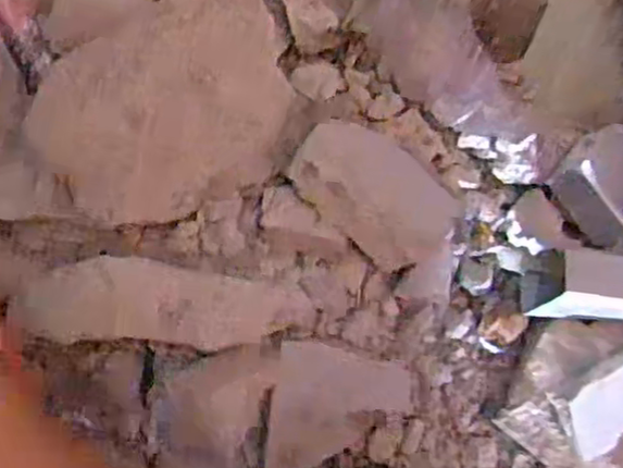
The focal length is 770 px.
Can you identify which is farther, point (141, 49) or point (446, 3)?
point (446, 3)

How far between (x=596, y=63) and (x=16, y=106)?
0.481m

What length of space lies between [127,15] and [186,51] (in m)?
0.054

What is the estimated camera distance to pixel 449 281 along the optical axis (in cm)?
61.0

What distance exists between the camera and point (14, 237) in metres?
0.552

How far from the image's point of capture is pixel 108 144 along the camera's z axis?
0.555m

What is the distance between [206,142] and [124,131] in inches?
2.36

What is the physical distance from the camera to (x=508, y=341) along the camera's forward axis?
1.986ft

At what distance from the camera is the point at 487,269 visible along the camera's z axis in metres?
0.602

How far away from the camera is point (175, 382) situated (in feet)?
1.896

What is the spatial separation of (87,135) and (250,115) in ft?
0.394

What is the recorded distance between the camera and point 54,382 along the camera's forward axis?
0.579m

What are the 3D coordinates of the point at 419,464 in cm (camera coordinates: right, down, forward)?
(8.3, 17.8, 61.4)

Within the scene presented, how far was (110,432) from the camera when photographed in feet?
1.898

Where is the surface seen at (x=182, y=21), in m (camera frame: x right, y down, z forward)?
(-0.095, -0.157, 0.557)

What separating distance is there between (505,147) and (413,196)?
0.252 ft

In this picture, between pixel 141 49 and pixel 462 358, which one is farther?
pixel 462 358

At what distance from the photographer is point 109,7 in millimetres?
569

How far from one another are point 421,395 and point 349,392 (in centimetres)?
5.7

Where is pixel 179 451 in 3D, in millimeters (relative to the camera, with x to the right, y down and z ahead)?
(-98, 160, 578)
